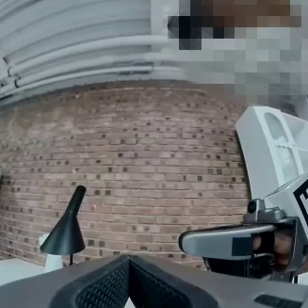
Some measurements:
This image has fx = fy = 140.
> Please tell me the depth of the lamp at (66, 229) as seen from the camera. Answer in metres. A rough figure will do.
0.35 m
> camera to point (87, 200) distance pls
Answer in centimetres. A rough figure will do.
88 cm
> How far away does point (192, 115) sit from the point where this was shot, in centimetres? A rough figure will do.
133 cm
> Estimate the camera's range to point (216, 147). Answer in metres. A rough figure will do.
1.18 m
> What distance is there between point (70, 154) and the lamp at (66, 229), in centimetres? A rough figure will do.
85 cm
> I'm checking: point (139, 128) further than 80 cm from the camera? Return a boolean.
True
